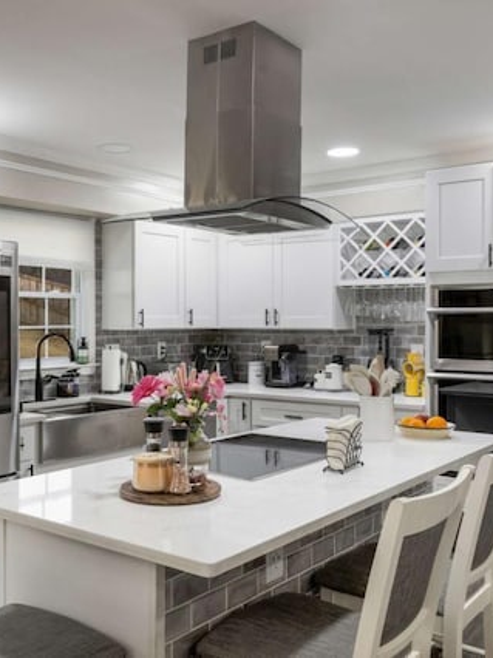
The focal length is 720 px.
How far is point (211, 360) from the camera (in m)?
5.824
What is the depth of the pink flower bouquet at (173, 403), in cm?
222.1
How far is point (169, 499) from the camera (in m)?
2.027
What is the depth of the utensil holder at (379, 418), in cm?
300.0
